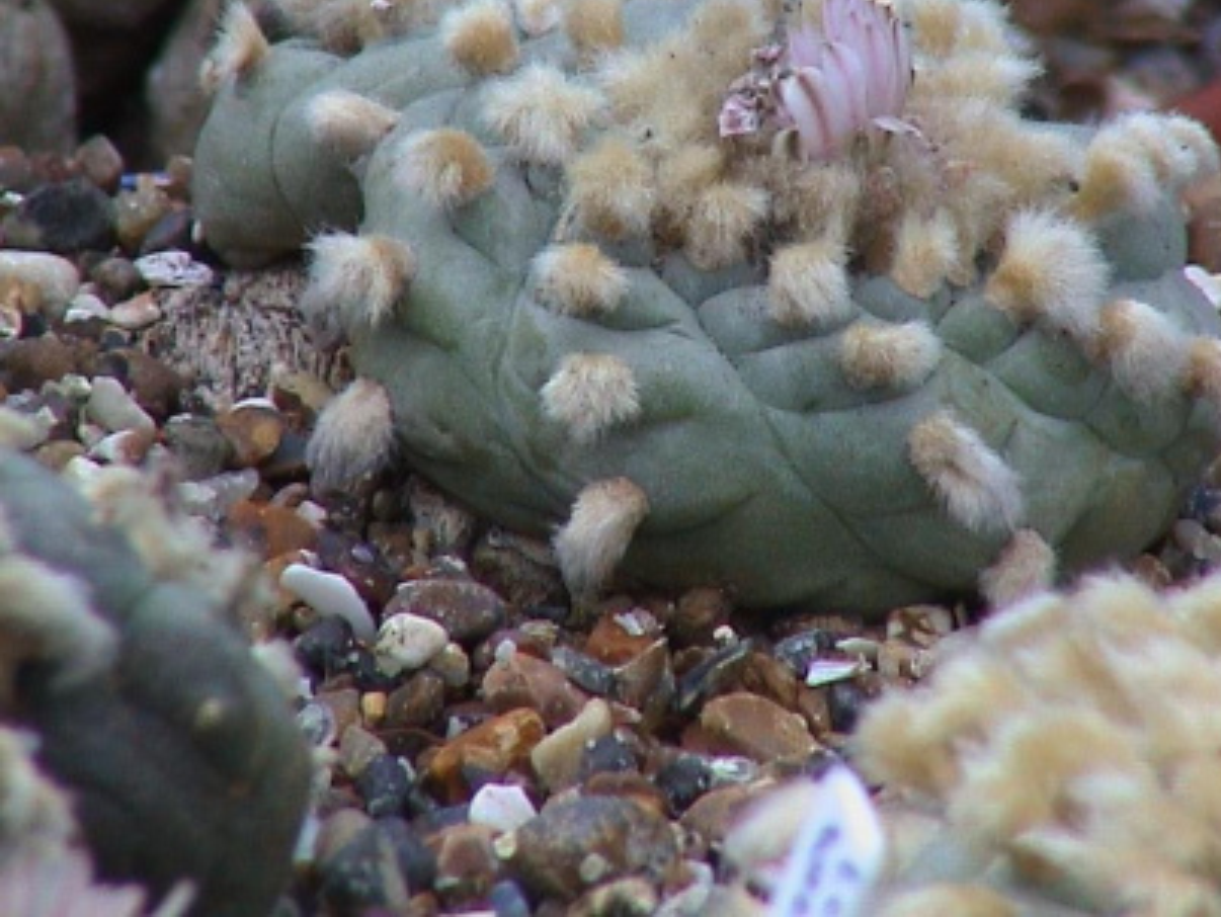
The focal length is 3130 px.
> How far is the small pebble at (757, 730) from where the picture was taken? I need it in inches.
10.7 in.
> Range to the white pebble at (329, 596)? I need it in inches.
11.0 in.
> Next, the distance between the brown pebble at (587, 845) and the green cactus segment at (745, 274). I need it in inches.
2.3 in.
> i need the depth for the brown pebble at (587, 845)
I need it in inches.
9.9 in.
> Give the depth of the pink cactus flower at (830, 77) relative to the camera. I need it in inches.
11.1 in.
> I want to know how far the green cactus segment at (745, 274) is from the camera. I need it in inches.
11.2 in.
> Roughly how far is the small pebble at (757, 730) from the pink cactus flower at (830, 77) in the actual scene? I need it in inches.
2.3 in.
